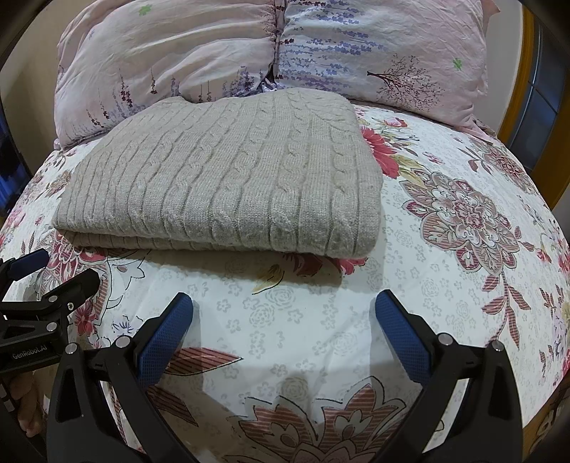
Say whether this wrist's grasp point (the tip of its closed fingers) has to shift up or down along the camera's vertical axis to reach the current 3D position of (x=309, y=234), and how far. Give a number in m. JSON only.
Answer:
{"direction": "up", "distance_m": 0.035}

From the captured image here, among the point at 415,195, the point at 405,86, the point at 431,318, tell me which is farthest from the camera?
the point at 405,86

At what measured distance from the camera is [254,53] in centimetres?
25.3

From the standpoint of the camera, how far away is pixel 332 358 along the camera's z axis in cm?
9.1

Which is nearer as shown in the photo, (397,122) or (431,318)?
(431,318)

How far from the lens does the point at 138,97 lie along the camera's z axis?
0.25 m

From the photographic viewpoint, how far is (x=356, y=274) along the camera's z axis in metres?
0.12

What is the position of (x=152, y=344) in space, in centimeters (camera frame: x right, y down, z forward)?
(-5.0, 4.3, 6.4)

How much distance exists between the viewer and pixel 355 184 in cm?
9.4

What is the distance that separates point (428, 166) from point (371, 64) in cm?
19.7

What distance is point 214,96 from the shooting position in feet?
0.92

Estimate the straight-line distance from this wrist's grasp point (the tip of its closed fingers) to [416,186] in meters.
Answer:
0.15

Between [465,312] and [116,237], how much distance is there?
238mm

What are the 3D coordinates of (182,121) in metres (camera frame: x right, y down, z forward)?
(-0.082, -0.089, 0.146)

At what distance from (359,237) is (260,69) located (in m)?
0.33

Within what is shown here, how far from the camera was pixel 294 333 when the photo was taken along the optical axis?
0.10 metres

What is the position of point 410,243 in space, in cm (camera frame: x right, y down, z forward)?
(8.7, 0.8, 13.4)

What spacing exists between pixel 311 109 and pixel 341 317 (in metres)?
0.16

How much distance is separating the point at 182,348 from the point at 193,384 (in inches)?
0.80

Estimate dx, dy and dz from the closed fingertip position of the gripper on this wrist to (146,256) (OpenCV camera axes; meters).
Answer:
(-0.096, -0.019, 0.000)

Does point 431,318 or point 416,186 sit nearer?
point 431,318

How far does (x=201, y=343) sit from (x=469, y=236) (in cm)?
21.0

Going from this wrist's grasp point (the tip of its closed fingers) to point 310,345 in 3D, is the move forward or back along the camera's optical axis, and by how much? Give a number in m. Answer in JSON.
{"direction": "back", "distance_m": 0.034}

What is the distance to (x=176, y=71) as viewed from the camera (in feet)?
0.77

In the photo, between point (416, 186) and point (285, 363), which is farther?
point (416, 186)

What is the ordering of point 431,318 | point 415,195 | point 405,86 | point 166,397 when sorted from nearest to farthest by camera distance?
1. point 166,397
2. point 431,318
3. point 415,195
4. point 405,86

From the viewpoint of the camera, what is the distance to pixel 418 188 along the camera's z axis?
17.4 cm
